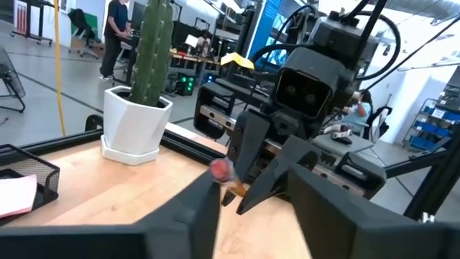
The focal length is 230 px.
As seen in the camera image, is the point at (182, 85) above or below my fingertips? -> Above
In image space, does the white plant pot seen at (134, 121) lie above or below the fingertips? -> Above
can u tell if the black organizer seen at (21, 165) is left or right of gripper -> left
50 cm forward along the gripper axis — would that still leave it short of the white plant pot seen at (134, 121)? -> No
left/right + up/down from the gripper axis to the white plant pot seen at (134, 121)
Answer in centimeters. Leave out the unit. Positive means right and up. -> (-20.7, -8.5)
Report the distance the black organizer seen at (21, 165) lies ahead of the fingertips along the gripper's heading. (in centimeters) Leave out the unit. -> 22.5
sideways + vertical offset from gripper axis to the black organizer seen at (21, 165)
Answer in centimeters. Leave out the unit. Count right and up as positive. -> (-34.2, -11.7)
